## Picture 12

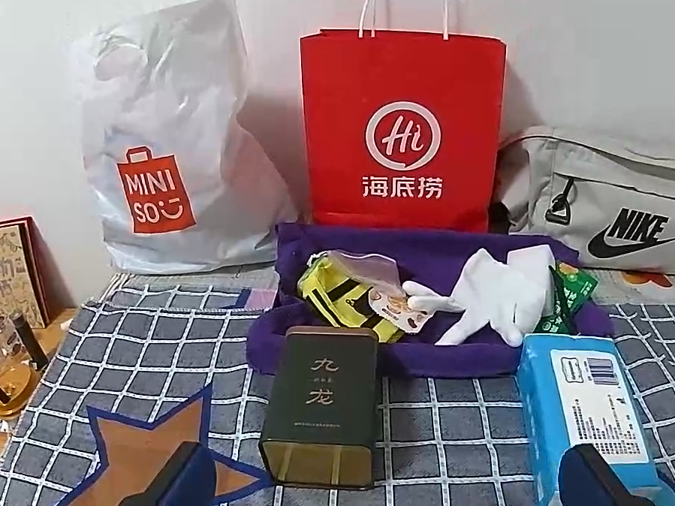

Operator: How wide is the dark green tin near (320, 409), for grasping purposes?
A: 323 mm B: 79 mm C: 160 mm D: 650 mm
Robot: B
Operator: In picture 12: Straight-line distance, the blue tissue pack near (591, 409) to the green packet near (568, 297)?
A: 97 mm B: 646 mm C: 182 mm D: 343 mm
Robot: C
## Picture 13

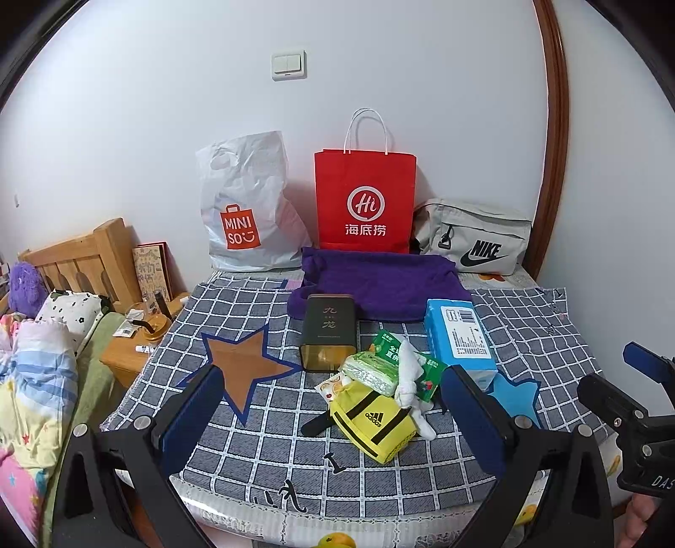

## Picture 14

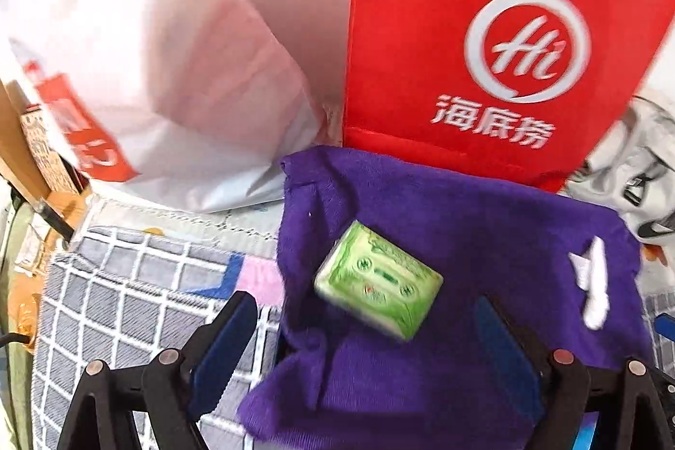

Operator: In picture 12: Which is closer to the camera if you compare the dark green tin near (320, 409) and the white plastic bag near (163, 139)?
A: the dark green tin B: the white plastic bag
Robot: A
